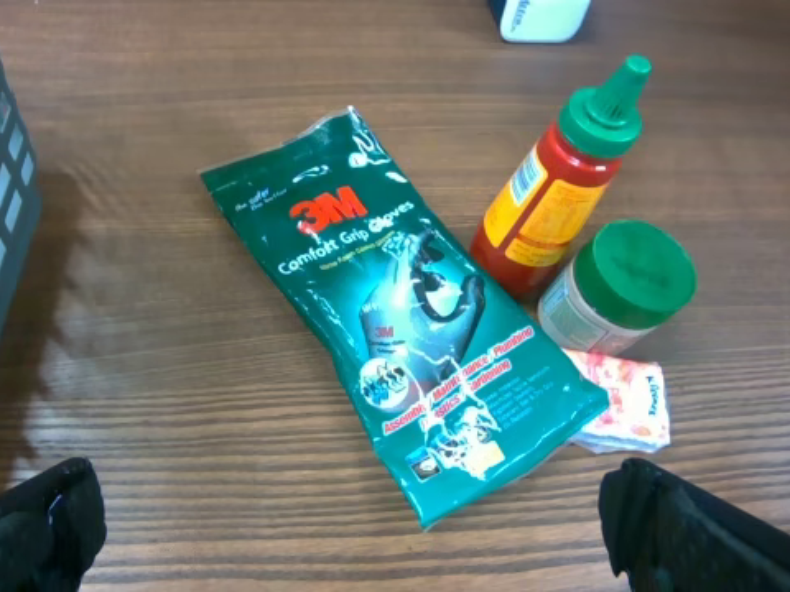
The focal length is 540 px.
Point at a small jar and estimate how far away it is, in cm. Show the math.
Position in the image: (627, 282)
Endpoints: (564, 345), (673, 237)
Apparent span = √((673 - 564)² + (345 - 237)²) = 153 px
True span ≈ 9.3 cm
Depth = focal length · true span / apparent span = 540 · 9.3 / 153 = 32.8 cm
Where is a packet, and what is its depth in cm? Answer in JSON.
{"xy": [469, 393], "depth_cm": 32.1}
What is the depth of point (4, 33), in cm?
46.6
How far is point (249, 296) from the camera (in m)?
0.37
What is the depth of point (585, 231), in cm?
43.3
